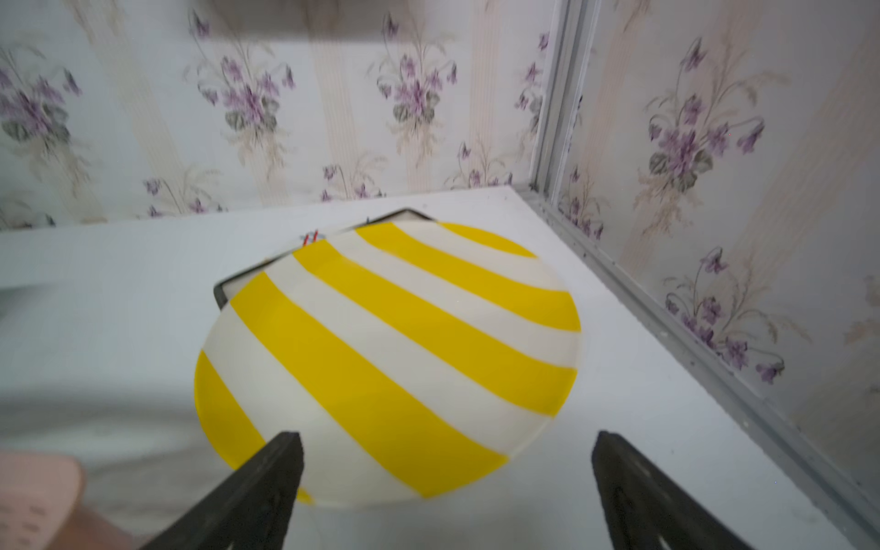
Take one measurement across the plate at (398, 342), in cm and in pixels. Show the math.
Actual size ≈ 22.9 cm
Edge pixels: (194, 385), (579, 340)
Apparent size = √((579 - 194)² + (385 - 340)²) = 388 px
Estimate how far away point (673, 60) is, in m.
0.32
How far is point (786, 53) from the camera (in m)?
0.24
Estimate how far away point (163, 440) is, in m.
0.19
